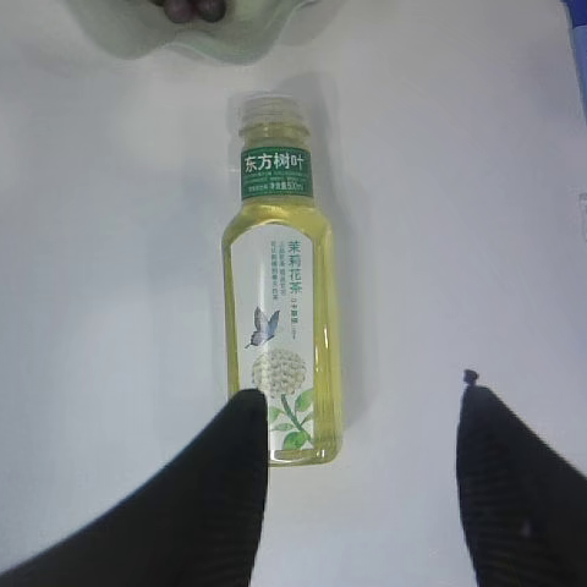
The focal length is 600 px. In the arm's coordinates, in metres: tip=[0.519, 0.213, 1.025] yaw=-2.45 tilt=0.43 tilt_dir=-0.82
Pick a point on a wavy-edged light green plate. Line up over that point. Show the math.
Wavy-edged light green plate: at (129, 27)
Going straight down, the gripper lands at: (367, 349)
Error right in the image ≈ -0.141 m
Error up in the image ≈ 0.188 m
Image right, in the arm's axes = (cos(yaw), sin(yaw)) = (cos(-2.45), sin(-2.45)) = (-0.770, -0.638)
Image up, in the arm's axes = (-sin(yaw), cos(yaw)) = (0.638, -0.770)
Move = error right * image right + error up * image up = -0.141 * (-0.770, -0.638) + 0.188 * (0.638, -0.770) = (0.229, -0.055) m
New position = tip + move = (0.519, 0.213) + (0.229, -0.055) = (0.748, 0.158) m
Length of the move = sqrt(0.229^2 + (-0.055)^2) = 0.236 m
Lined up before moving (within 0.02 m)? 0.236 >= 0.02, so no
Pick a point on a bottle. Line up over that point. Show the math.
Bottle: at (279, 256)
Going straight down, the gripper lands at: (367, 349)
Error right in the image ≈ -0.048 m
Error up in the image ≈ 0.052 m
Image right, in the arm's axes = (cos(yaw), sin(yaw)) = (cos(-2.45), sin(-2.45)) = (-0.770, -0.638)
Image up, in the arm's axes = (-sin(yaw), cos(yaw)) = (0.638, -0.770)
Move = error right * image right + error up * image up = -0.048 * (-0.770, -0.638) + 0.052 * (0.638, -0.770) = (0.070, -0.009) m
New position = tip + move = (0.519, 0.213) + (0.070, -0.009) = (0.589, 0.204) m
Length of the move = sqrt(0.070^2 + (-0.009)^2) = 0.071 m
Lined up before moving (within 0.02 m)? 0.071 >= 0.02, so no
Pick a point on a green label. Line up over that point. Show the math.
Green label: at (273, 170)
Going straight down, the gripper lands at: (367, 349)
Error right in the image ≈ -0.054 m
Error up in the image ≈ 0.101 m
Image right, in the arm's axes = (cos(yaw), sin(yaw)) = (cos(-2.45), sin(-2.45)) = (-0.770, -0.638)
Image up, in the arm's axes = (-sin(yaw), cos(yaw)) = (0.638, -0.770)
Move = error right * image right + error up * image up = -0.054 * (-0.770, -0.638) + 0.101 * (0.638, -0.770) = (0.106, -0.043) m
New position = tip + move = (0.519, 0.213) + (0.106, -0.043) = (0.625, 0.170) m
Length of the move = sqrt(0.106^2 + (-0.043)^2) = 0.114 m
Lined up before moving (within 0.02 m)? 0.114 >= 0.02, so no
